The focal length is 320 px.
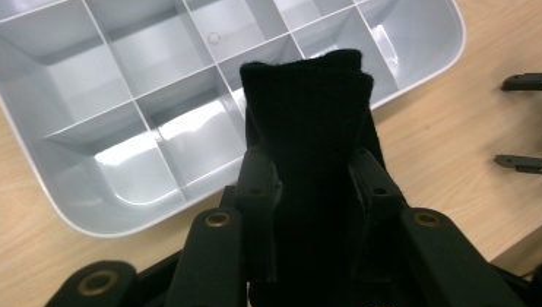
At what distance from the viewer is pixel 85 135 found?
0.754ft

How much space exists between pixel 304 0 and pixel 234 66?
11.3 cm

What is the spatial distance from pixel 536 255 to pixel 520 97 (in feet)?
0.693

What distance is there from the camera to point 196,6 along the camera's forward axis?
28.1 cm

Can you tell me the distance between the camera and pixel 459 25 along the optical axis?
24.0cm

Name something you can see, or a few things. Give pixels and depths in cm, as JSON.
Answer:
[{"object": "tray", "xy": [88, 215], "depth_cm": 19.8}]

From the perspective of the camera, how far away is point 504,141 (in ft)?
1.104

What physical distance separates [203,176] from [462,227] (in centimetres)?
26.3

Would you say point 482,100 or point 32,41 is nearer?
point 32,41

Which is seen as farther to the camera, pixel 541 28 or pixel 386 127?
pixel 541 28

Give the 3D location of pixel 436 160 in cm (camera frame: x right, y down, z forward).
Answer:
(16.7, 0.7, 31.8)

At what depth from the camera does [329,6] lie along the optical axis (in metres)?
0.286

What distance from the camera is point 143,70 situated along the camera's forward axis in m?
0.268

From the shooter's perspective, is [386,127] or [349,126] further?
[386,127]

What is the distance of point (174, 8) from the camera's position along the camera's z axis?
0.904ft

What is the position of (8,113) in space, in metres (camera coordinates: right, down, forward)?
(-0.146, -0.022, 0.176)

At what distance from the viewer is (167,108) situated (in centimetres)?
26.6

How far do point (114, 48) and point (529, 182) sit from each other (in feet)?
1.408
